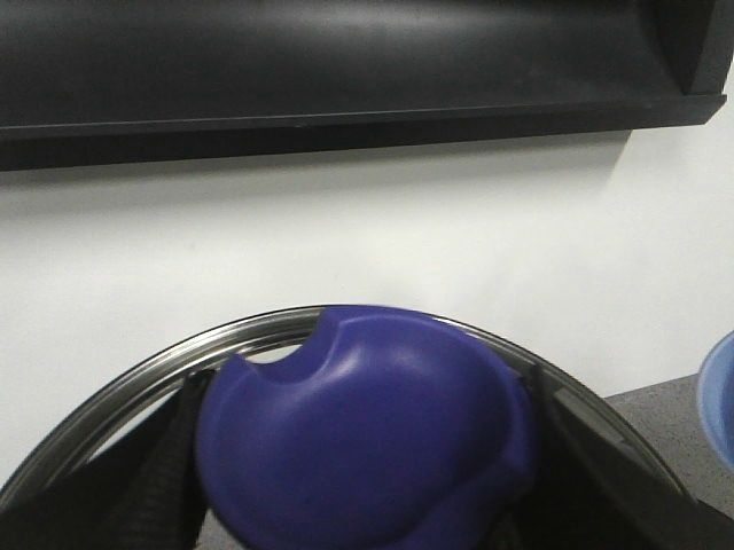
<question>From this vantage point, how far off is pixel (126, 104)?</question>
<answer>29 centimeters</answer>
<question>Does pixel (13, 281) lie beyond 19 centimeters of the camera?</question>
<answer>yes</answer>
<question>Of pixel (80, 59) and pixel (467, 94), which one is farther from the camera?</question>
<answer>pixel (467, 94)</answer>
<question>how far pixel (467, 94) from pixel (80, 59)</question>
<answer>22 centimeters</answer>
